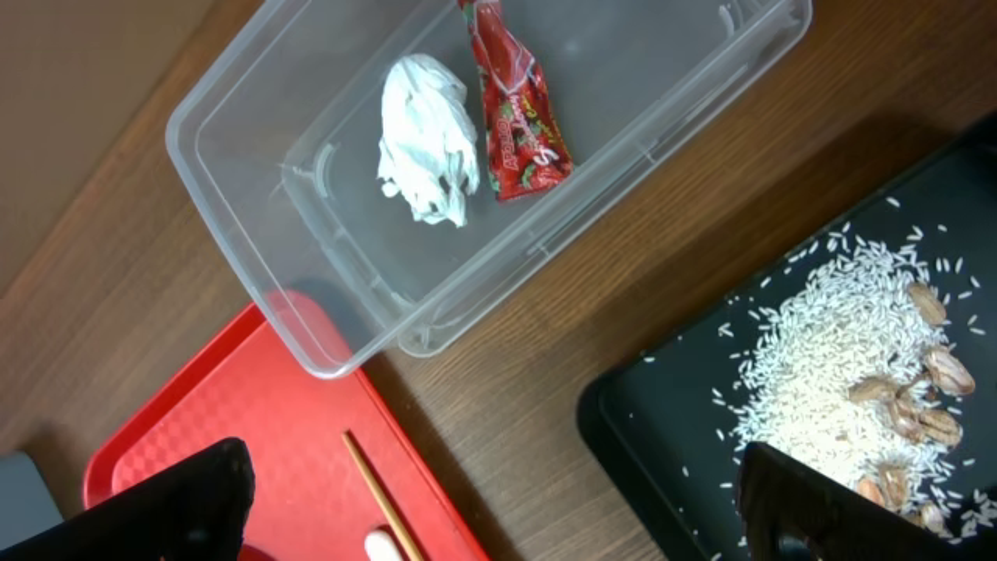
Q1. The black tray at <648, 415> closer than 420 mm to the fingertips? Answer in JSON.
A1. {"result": true}

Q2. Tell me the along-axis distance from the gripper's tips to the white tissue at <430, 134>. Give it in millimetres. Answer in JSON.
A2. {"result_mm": 252}

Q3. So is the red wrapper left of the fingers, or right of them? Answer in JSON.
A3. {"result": "right"}

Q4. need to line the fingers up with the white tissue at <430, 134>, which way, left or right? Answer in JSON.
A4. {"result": "left"}

